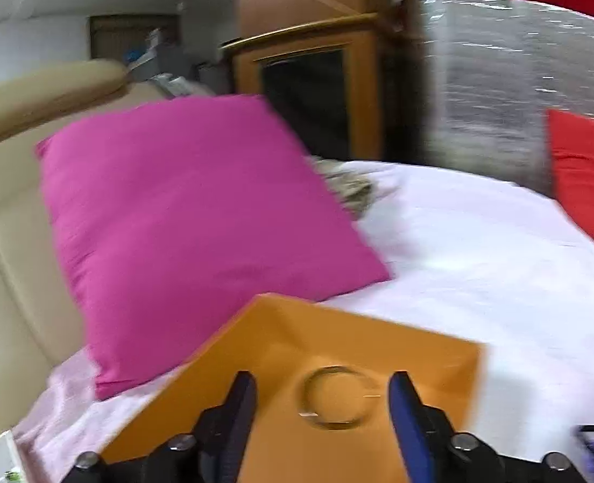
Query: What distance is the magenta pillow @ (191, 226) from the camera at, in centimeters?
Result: 31.3 centimetres
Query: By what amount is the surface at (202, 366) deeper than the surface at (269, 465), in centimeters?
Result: 4.5 centimetres
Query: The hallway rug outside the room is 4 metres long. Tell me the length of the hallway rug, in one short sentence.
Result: The hallway rug is 4 metres long.
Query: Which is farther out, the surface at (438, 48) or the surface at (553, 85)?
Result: the surface at (438, 48)
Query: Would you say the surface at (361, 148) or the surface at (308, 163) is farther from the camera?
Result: the surface at (361, 148)
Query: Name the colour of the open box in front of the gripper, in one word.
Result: Orange
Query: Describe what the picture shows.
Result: A robot gripper is over an open box with a ring-shaped object inside, with a large pillow, a white sheet and some furniture around it.
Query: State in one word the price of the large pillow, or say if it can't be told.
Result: Unknown
